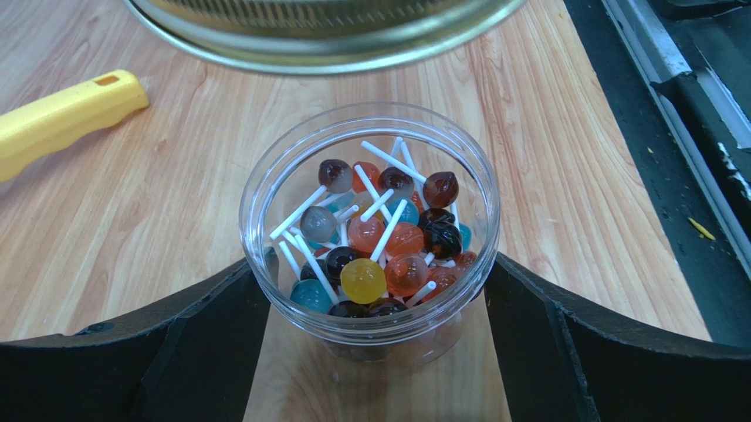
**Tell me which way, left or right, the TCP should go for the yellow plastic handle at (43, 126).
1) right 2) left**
2) left

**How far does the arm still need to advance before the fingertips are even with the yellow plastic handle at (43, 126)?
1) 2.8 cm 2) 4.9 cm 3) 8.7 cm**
3) 8.7 cm

